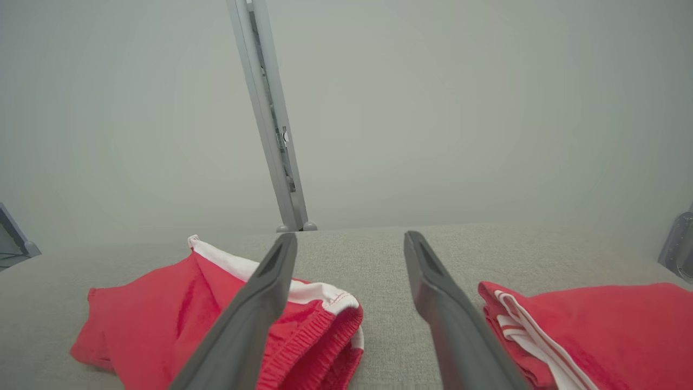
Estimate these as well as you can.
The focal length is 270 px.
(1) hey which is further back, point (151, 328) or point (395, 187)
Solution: point (395, 187)
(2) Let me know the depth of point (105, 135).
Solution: 67.9 cm
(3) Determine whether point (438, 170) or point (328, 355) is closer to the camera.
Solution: point (328, 355)
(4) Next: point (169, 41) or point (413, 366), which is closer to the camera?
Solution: point (413, 366)
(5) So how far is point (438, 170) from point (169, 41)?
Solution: 66.4 cm
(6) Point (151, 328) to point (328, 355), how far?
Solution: 15.7 cm
